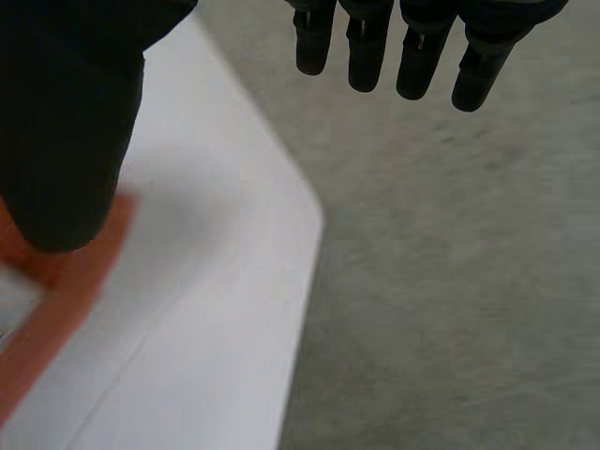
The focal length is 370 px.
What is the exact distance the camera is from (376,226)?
1.965 ft

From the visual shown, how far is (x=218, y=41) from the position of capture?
50.2cm

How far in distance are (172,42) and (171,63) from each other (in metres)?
0.041

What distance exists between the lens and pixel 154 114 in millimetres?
308

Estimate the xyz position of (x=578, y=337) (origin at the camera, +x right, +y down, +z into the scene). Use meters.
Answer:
(0.489, 0.201, 0.634)

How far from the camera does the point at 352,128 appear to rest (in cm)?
53.0

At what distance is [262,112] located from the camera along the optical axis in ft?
1.773

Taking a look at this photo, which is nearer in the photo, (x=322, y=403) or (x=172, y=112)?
(x=172, y=112)

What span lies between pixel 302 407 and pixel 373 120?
0.675 metres

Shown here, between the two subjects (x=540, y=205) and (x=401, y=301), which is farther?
(x=401, y=301)

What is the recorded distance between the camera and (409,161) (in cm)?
53.8

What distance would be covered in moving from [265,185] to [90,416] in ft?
1.017

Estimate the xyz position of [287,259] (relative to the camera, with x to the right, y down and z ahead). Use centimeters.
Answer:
(-1.0, 4.1, 40.8)

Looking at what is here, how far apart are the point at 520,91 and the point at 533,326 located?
0.409 meters

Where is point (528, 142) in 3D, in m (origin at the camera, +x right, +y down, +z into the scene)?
(0.315, -0.109, 0.498)

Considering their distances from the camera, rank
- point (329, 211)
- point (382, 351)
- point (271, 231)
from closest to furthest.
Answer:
point (271, 231), point (329, 211), point (382, 351)

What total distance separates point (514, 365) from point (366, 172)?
1.563 ft

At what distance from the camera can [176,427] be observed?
20.0 cm

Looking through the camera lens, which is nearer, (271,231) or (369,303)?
(271,231)

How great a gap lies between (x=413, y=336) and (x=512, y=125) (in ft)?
1.336

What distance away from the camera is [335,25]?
0.470 meters

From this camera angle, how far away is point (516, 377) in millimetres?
701

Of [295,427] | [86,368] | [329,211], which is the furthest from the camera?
[295,427]
